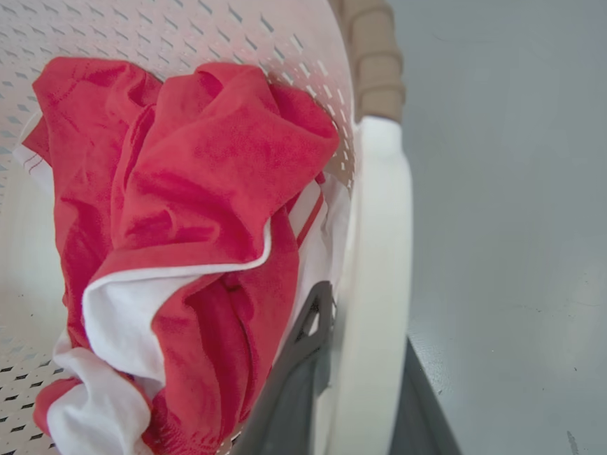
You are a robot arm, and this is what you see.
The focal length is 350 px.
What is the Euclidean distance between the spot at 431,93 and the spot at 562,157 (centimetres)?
Around 17.9 cm

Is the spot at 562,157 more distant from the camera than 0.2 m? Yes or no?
Yes

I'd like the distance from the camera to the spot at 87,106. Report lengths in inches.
Around 7.5 in

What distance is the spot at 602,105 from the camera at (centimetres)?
Around 37.5 cm

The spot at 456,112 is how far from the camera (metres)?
Around 0.409 m

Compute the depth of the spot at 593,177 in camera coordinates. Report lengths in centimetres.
Around 37.3 cm

